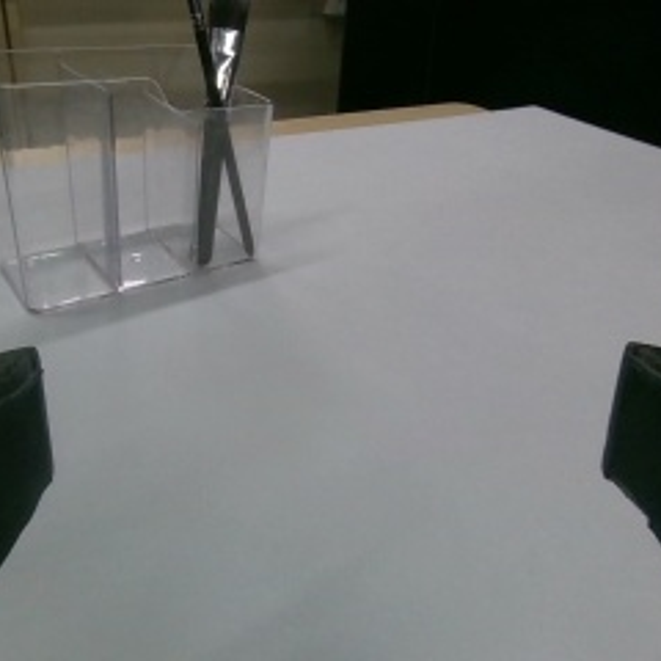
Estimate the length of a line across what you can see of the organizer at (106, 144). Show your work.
Actual span: about 11.3 cm
Opposite edges: (109, 52), (153, 282)
Span in the image = sqrt((153 - 109)^2 + (282 - 52)^2) = 234 px
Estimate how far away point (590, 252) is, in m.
0.383
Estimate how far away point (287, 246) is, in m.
0.354
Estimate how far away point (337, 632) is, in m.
0.165
